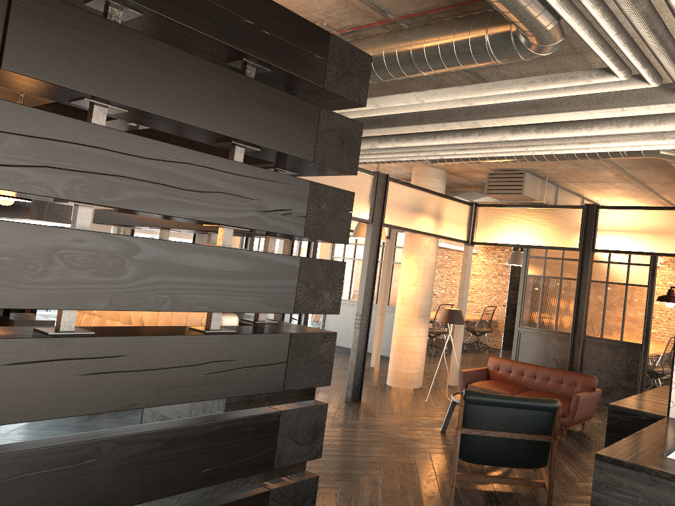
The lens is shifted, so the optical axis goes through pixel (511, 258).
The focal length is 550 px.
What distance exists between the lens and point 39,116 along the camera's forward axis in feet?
6.06

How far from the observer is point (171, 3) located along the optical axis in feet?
7.12

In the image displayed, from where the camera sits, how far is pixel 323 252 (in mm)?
15554

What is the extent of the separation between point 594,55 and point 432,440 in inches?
147

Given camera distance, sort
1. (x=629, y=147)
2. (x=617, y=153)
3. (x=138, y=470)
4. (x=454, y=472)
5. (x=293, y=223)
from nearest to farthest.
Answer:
(x=138, y=470)
(x=293, y=223)
(x=454, y=472)
(x=629, y=147)
(x=617, y=153)

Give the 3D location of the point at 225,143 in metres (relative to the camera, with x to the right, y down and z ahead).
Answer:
(-1.33, -0.53, 2.55)

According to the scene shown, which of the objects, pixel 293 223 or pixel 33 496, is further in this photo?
pixel 293 223

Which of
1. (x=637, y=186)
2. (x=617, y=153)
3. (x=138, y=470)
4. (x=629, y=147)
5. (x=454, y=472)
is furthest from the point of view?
(x=637, y=186)

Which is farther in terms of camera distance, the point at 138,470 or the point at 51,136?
the point at 138,470

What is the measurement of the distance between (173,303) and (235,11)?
1.28 meters

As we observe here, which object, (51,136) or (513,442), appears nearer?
(51,136)

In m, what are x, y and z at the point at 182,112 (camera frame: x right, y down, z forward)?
(-1.34, -0.59, 2.24)

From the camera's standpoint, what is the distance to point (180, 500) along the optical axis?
2384 mm

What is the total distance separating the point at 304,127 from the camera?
8.93 feet

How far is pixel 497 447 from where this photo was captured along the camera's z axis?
12.9ft

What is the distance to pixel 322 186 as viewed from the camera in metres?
2.84

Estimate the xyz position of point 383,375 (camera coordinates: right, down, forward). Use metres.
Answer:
(-1.94, 1.78, 8.37)

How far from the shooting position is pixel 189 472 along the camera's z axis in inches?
92.7

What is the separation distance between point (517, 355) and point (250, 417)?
644cm

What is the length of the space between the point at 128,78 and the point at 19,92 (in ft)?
3.74

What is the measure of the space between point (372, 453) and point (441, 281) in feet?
32.6

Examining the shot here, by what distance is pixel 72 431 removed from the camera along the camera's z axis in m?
2.03

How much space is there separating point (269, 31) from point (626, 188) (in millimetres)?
5898
